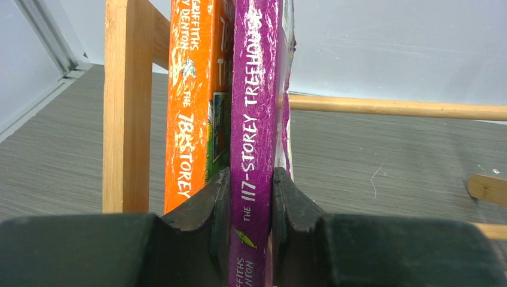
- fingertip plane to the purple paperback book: 25 millimetres.
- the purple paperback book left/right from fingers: Right by 8 millimetres.
